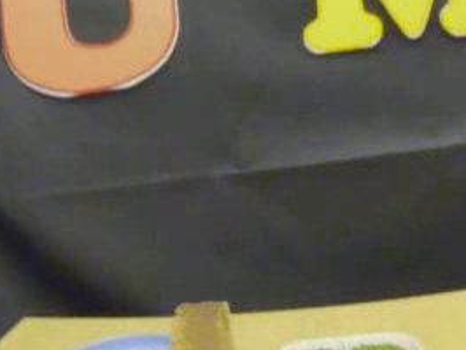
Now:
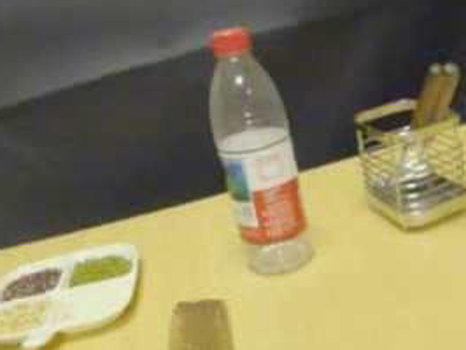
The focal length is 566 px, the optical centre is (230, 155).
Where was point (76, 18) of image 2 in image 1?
[347, 91]
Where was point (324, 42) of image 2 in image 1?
out of view
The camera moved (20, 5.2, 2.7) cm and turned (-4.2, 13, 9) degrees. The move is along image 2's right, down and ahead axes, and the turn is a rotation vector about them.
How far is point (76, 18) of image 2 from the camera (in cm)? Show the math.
In image 1: (347, 91)
Lens distortion: too large to triangulate
Estimated depth ≈ 77.5 cm
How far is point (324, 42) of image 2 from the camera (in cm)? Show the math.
In image 1: out of view, so can't triangulate
Estimated depth ≈ 83.6 cm
